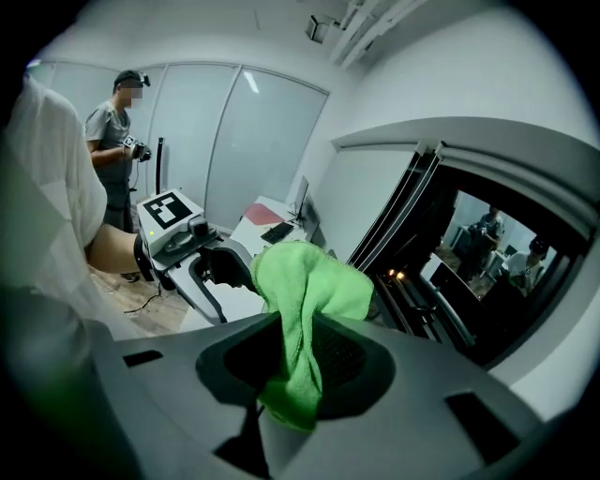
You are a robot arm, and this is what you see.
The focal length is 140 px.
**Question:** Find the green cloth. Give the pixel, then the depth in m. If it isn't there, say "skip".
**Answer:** (313, 282), 0.11m

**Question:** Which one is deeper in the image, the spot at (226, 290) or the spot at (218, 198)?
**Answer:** That would be the spot at (218, 198).

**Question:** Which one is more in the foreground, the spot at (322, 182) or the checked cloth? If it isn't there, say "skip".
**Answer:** skip

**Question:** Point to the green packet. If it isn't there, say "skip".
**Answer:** skip

